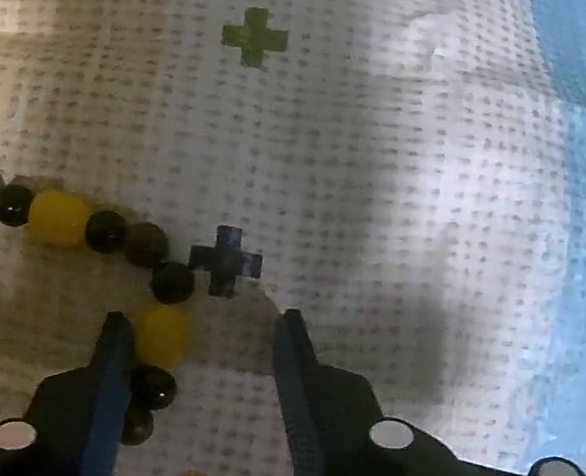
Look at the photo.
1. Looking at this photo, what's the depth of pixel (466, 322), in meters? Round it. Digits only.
0.13
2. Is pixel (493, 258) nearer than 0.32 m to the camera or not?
yep
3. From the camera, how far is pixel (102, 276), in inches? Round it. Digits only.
5
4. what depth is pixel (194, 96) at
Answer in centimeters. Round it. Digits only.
13
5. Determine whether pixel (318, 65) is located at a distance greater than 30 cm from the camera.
nope
